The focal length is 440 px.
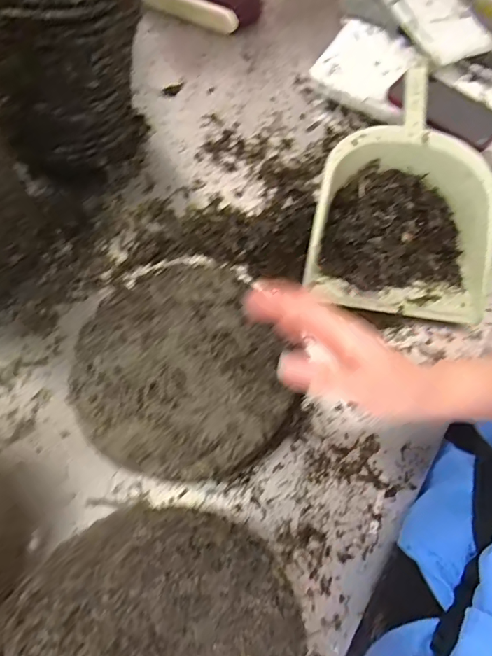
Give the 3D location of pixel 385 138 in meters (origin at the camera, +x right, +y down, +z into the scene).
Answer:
(0.190, -0.257, 0.590)

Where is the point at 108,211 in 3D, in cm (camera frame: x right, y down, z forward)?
(-18.8, -16.2, 61.6)

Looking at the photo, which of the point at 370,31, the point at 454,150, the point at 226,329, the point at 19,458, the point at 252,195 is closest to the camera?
the point at 226,329

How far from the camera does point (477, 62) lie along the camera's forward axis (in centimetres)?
74.7

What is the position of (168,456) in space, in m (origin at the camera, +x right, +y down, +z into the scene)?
(-0.066, 0.111, 0.384)

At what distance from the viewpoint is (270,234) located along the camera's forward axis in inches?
23.23

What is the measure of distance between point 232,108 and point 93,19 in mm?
265

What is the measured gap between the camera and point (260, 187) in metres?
0.64

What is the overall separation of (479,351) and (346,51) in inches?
20.59

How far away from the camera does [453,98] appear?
0.67 metres

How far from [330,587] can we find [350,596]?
2.1 centimetres

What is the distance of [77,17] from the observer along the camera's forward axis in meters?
0.47

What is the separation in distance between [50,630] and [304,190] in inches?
22.28

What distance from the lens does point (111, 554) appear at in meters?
0.34

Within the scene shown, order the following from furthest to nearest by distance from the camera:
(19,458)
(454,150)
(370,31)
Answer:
(370,31) > (454,150) > (19,458)

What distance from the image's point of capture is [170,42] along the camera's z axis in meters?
0.78

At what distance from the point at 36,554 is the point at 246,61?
77.8 cm

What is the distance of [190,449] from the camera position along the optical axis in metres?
0.39

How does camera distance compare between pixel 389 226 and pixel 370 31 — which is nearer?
pixel 389 226

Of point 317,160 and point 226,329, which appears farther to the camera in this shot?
point 317,160

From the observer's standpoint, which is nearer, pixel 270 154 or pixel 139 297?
pixel 139 297

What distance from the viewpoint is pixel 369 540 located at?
0.46 m

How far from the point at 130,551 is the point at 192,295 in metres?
0.23
